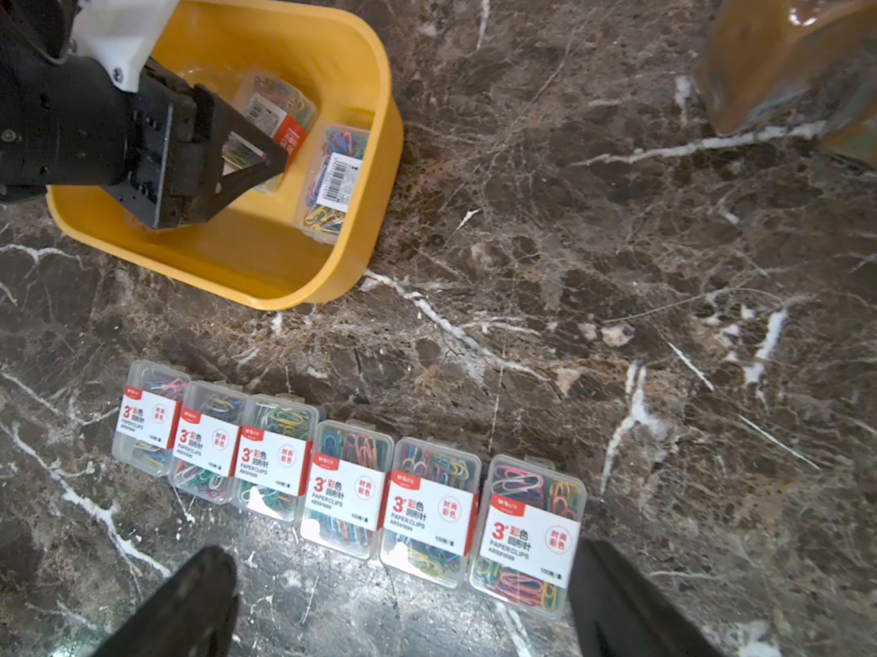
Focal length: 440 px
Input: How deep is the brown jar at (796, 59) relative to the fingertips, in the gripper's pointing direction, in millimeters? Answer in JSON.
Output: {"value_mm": 141}
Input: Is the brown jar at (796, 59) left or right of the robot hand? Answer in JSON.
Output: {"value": "right"}
